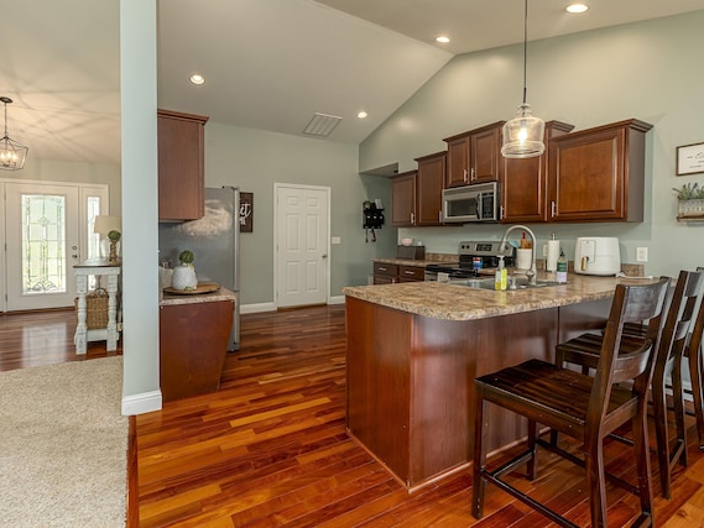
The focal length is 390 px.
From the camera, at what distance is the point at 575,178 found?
3085 millimetres

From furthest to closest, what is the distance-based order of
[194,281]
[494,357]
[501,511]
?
[194,281]
[494,357]
[501,511]

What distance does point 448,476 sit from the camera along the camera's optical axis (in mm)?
1870

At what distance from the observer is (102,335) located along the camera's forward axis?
419 centimetres

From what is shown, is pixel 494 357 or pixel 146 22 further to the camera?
pixel 146 22

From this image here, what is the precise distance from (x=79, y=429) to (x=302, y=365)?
165 cm

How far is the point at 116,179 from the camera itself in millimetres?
6252

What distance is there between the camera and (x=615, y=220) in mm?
2949

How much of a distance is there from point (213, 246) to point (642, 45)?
4.05 meters

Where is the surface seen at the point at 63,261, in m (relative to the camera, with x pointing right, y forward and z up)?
(-4.41, 6.06, 0.04)

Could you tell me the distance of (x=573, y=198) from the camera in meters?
3.11

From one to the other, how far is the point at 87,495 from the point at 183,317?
3.92 feet

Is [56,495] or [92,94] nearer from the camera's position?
[56,495]

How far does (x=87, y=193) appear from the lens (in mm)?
6092

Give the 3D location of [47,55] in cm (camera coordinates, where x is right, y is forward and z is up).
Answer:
(-275, 358, 189)

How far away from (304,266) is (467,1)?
166 inches

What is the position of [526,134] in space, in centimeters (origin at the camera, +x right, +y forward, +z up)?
(108, 236, 81)

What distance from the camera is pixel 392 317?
1.81 meters

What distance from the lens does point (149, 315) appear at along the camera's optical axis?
258cm

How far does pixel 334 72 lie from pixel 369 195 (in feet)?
8.00

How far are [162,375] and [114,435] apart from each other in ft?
1.64

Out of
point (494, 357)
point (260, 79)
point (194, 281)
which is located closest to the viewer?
point (494, 357)
